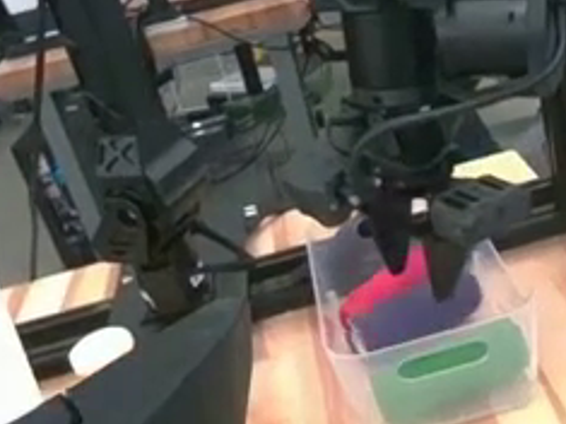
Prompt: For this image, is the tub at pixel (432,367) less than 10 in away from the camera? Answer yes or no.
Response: No.

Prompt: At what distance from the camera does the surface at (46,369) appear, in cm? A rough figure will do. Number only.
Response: 69

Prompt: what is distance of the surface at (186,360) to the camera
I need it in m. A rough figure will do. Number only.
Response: 0.08

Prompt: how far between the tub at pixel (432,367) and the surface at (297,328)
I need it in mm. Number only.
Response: 186

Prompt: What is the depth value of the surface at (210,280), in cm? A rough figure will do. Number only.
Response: 70

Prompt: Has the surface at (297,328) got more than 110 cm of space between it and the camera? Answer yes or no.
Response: No.

